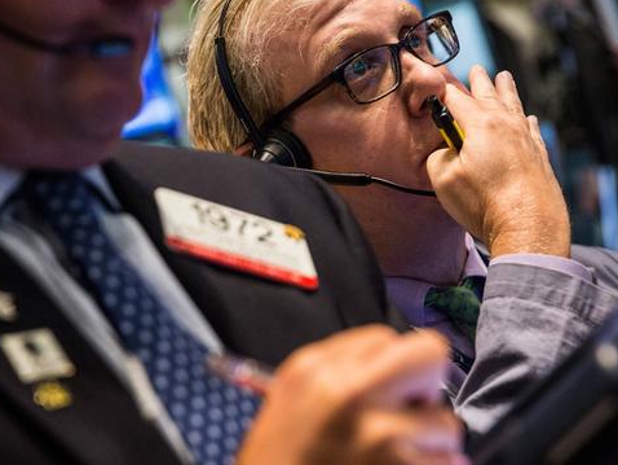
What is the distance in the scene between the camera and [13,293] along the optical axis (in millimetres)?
853

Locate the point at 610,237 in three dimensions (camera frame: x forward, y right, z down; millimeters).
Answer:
(5583, 1457, 24)

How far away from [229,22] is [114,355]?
45.1 inches

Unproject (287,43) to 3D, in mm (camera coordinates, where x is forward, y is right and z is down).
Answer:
(1924, -36, -318)

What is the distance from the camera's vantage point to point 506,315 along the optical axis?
4.74 ft

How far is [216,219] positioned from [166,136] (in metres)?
4.29

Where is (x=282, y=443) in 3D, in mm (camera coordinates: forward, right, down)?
(776, -18, 142)

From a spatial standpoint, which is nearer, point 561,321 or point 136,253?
point 136,253

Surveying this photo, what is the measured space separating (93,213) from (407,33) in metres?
1.07

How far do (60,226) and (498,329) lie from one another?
690 mm

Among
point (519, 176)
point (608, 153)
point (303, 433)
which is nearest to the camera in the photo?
point (303, 433)

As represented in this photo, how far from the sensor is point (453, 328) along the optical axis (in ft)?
5.85

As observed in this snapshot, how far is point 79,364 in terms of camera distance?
850 millimetres

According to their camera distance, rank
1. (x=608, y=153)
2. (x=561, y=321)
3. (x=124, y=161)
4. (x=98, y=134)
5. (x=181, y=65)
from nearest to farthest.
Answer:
(x=98, y=134)
(x=124, y=161)
(x=561, y=321)
(x=181, y=65)
(x=608, y=153)

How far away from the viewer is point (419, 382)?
76 centimetres

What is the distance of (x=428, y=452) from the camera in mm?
795

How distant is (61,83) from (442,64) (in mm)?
1146

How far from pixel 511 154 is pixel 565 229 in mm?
170

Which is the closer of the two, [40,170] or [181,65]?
[40,170]

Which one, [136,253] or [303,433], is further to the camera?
[136,253]

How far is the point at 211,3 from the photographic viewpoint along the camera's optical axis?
201 centimetres

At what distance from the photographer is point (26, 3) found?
0.85m

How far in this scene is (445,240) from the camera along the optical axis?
1.88 meters
